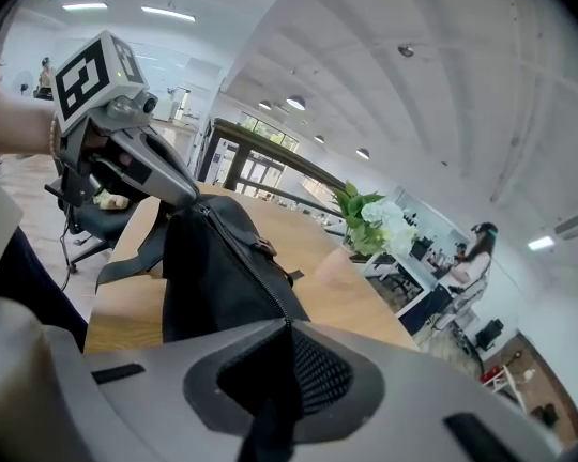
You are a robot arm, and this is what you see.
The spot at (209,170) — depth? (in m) About 0.723 m.
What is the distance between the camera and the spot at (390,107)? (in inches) The camera is 127.3 in from the spot at (390,107).
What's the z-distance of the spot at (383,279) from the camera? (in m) The depth is 2.744 m.
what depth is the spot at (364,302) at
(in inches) 18.6 in from the camera.
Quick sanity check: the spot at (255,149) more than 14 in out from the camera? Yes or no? yes
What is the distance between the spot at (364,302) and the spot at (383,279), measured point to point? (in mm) ~2844 mm
